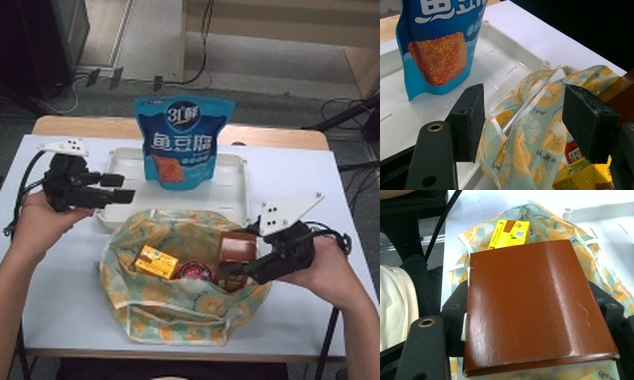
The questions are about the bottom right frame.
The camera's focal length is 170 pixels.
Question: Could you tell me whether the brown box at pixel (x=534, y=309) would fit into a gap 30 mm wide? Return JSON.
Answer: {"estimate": false}

